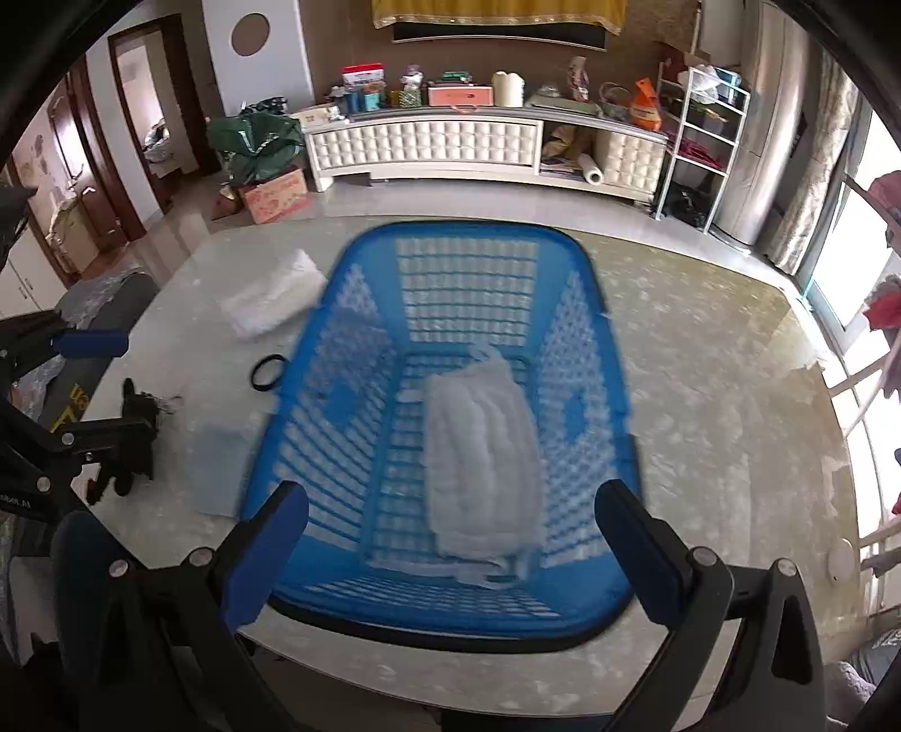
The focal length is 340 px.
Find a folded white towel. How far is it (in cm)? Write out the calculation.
Location: (482, 456)
Opposite edges: (423, 459), (540, 453)
Size in pixels = sqrt((540 - 423)^2 + (459 - 453)^2) = 117 px
Real size: about 10.4 cm
Depth = focal length * real size / size in pixels = 340 * 10.4 / 117 = 30.2 cm
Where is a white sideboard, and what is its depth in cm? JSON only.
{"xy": [423, 147], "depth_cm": 137.9}
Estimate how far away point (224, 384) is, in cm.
38.8
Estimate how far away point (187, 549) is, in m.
0.27
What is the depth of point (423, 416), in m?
0.33
